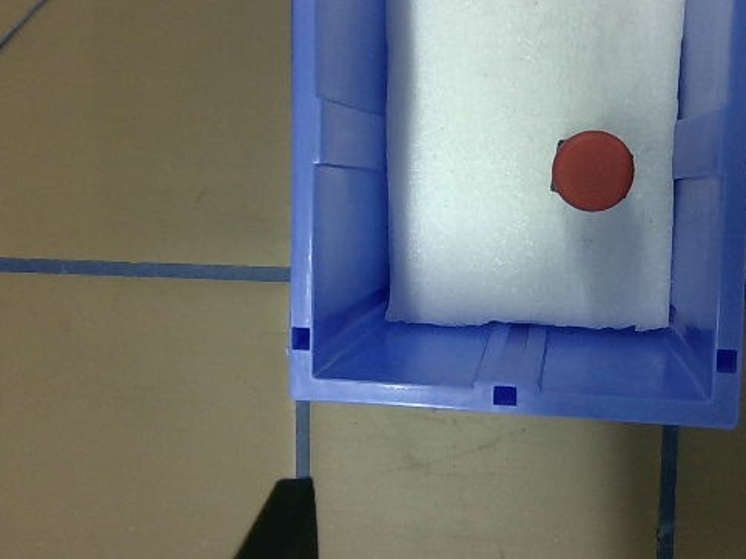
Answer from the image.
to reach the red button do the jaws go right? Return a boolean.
true
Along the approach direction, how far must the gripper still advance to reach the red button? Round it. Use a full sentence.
The axial distance from the jaws to the red button is 18 centimeters.
